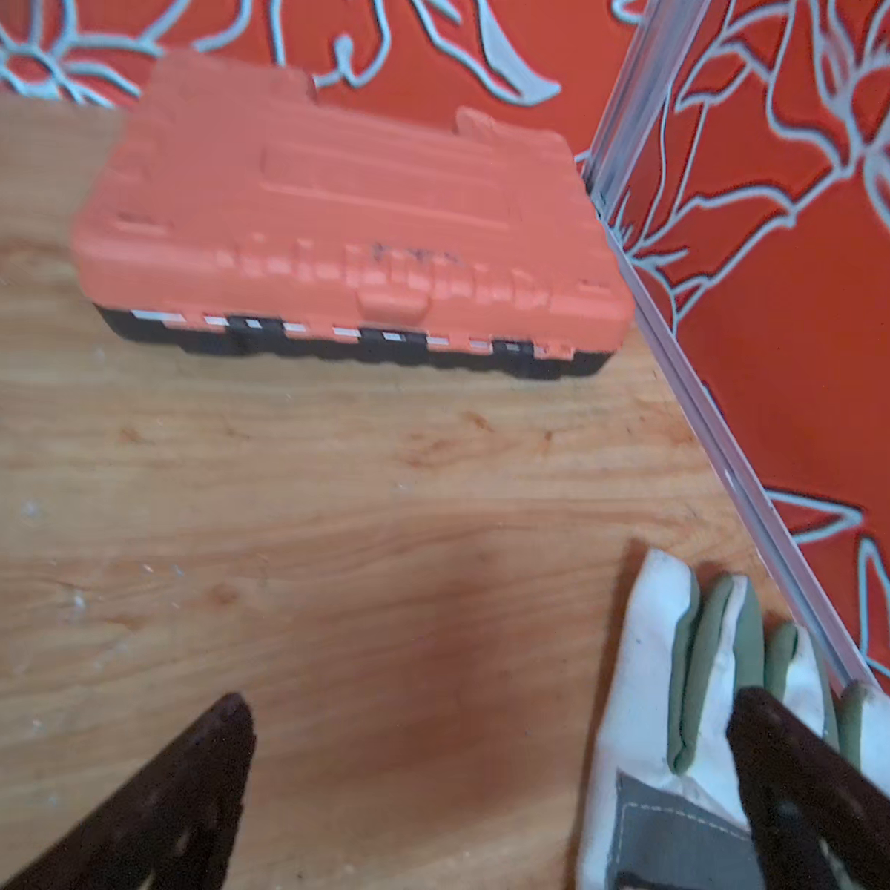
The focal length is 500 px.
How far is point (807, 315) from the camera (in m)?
0.323
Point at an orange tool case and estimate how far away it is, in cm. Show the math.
Position in the image: (282, 224)
Edge pixels: (94, 184), (619, 276)
Apparent size = √((619 - 94)² + (276 - 184)²) = 533 px
True size ≈ 25.9 cm
Distance = focal length · true size / apparent size = 500 · 25.9 / 533 = 24.3 cm
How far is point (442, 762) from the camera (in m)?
0.180
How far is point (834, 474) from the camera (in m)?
0.312
